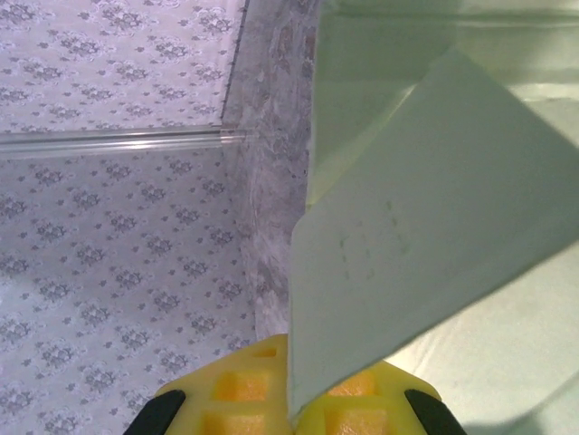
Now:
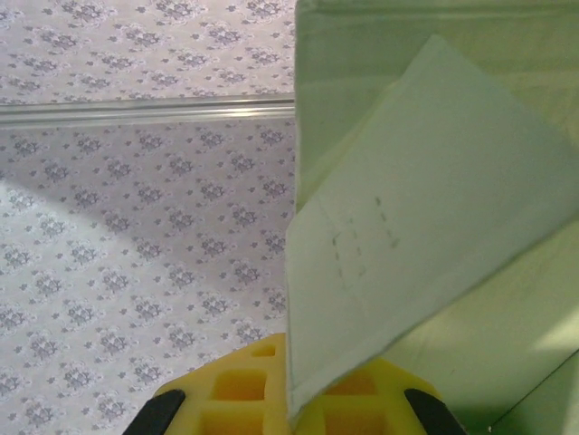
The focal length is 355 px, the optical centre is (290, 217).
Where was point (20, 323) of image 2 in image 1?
out of view
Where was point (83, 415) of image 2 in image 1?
out of view
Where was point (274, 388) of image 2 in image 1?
on the gripper
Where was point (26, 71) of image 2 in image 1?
out of view
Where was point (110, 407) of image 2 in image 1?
out of view
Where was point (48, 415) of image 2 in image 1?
out of view
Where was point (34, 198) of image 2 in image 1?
out of view
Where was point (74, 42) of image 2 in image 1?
out of view
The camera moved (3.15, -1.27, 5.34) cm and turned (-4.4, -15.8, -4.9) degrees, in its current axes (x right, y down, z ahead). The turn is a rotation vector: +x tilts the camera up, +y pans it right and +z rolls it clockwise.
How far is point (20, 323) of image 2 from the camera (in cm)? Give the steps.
In image 1: out of view, so can't triangulate
Estimated depth ~ 67.0 cm
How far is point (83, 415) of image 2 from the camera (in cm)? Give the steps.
In image 1: out of view, so can't triangulate
Estimated depth ~ 64.1 cm
